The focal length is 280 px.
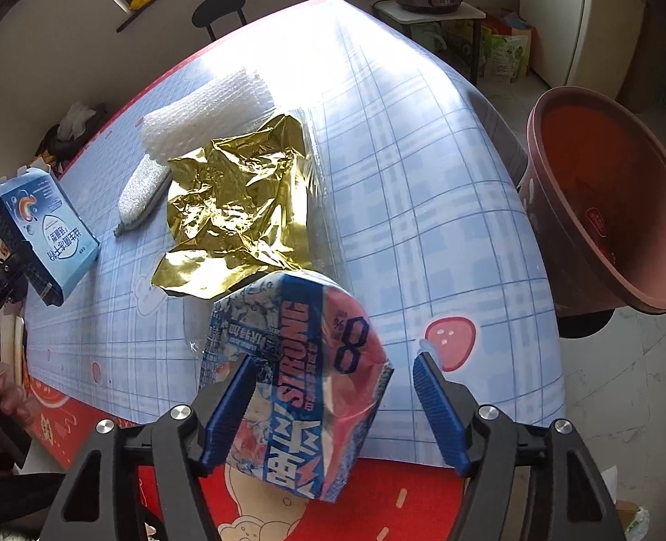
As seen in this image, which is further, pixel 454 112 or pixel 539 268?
pixel 454 112

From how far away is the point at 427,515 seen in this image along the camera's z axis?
0.105 metres

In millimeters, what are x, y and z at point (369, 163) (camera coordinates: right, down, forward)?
(22, -66, 165)

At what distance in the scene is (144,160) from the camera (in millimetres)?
259

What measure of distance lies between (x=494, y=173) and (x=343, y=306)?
0.096 m

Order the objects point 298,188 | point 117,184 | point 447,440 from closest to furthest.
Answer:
1. point 447,440
2. point 298,188
3. point 117,184

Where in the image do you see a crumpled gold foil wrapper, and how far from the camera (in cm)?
(237, 212), 17.0 cm

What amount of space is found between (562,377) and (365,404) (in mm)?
94

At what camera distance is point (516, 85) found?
955 mm

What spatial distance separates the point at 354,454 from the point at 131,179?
349mm

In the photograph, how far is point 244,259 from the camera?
0.498ft

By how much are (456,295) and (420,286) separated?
1.8 centimetres

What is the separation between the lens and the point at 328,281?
0.348 ft

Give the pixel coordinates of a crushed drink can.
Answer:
[297, 382]

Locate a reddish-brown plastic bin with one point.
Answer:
[618, 194]

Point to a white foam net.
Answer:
[205, 112]

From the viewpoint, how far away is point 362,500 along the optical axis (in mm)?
119

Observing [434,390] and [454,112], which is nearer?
[434,390]

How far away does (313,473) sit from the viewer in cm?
9.6

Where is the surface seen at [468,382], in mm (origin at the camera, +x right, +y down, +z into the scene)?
(56, 46, 100)

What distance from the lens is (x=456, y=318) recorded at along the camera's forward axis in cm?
11.0
